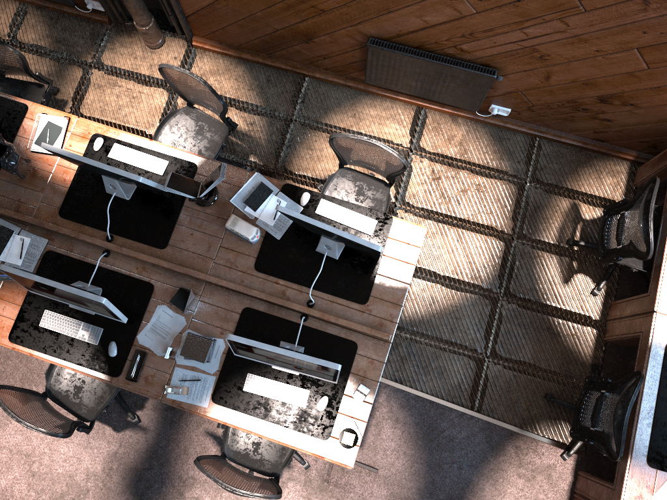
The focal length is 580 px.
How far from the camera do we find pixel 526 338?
470cm

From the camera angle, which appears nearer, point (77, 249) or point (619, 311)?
point (77, 249)

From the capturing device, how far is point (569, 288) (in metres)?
4.79

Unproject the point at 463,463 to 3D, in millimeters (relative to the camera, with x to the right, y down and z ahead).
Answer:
(1013, 1669, 4505)

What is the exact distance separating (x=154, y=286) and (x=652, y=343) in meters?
3.48

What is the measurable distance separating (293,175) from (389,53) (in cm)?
131

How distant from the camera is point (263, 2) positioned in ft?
14.4

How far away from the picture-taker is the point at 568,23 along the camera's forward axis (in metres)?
3.66

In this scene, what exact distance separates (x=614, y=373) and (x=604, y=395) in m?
0.75

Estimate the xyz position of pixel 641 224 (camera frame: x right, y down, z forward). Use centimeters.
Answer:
(206, -17, 387)

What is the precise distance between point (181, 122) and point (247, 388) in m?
2.18

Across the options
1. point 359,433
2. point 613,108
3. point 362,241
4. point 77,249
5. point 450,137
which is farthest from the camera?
point 450,137

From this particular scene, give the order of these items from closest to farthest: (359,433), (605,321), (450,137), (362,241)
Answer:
(362,241) → (359,433) → (605,321) → (450,137)

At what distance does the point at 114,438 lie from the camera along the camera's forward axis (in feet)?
15.0

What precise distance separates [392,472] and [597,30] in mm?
3458

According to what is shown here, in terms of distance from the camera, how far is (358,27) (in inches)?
171

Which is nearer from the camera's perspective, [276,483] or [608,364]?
[276,483]

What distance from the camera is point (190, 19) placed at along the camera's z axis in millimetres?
4958

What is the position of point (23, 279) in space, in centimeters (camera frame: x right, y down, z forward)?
(-195, 19, 363)

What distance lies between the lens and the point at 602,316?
474 centimetres

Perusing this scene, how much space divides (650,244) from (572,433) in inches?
56.8

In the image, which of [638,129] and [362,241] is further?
[638,129]

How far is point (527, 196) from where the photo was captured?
4.96m
